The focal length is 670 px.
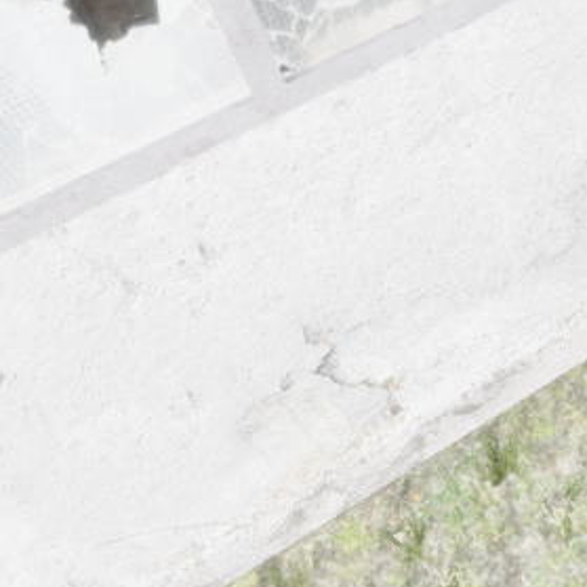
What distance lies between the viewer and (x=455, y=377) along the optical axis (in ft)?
13.8

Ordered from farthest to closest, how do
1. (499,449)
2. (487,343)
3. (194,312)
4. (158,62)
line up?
(158,62)
(499,449)
(487,343)
(194,312)

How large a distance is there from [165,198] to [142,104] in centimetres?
687

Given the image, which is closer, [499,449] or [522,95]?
[522,95]

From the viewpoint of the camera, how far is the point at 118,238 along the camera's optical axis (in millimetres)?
2959

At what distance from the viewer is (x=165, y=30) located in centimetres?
855

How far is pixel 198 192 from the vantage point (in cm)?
295

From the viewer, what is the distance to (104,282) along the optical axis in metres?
3.06

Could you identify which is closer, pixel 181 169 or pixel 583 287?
pixel 181 169

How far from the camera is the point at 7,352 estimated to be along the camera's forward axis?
10.2ft

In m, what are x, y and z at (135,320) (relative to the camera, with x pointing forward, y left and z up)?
(3.22, 0.69, -0.10)

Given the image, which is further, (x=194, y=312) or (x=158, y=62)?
(x=158, y=62)

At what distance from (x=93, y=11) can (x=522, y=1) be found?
6.87 meters

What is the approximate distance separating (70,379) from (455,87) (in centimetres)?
223

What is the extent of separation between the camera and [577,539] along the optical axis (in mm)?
3840

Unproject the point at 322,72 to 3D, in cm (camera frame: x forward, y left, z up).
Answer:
(283, -13, 96)

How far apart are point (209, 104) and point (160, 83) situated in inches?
61.4

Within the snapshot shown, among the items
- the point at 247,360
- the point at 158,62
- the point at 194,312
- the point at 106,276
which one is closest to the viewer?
the point at 106,276

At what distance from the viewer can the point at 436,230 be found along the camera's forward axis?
137 inches

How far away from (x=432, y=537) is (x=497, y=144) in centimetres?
242

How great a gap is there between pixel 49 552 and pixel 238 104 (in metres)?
2.56

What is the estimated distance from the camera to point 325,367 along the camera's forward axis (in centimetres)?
378

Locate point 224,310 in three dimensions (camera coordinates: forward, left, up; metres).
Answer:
(3.35, 0.31, -0.06)
